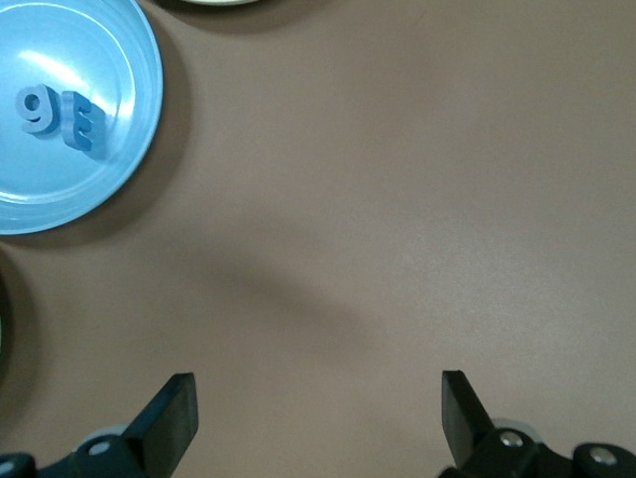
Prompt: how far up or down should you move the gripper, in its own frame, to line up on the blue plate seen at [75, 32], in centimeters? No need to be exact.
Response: up by 18

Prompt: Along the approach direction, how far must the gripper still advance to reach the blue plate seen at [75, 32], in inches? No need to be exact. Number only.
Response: 6

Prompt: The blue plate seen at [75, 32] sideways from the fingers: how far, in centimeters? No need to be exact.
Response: left by 18

